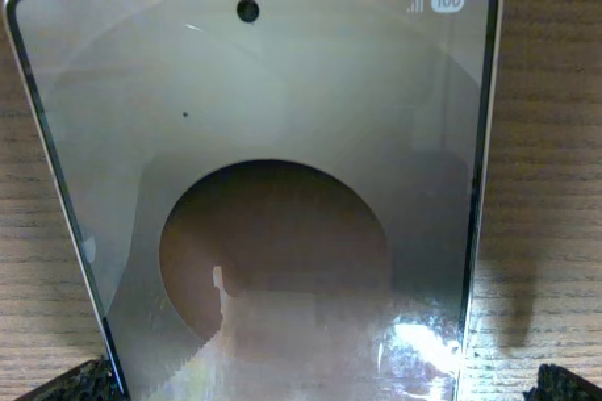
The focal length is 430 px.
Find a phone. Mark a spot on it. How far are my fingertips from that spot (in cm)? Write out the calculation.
Where the fingertips would meet: pixel (331, 388), depth ≈ 9.5 cm
Phone: pixel (263, 125), depth ≈ 8.0 cm
Forward = object depth - fingertip depth = 8.0 - 9.5 = -1.5 cm
Right of the fingertips ≈ -1.3 cm
Down from the fingertips ≈ -5.5 cm
Distance = √(forward² + right² + down²) = √((-1.5)² + (-1.3)² + (-5.5)²) = 5.8 cm
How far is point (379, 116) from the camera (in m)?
0.080
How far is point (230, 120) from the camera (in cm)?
8.0
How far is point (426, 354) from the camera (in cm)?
10.3
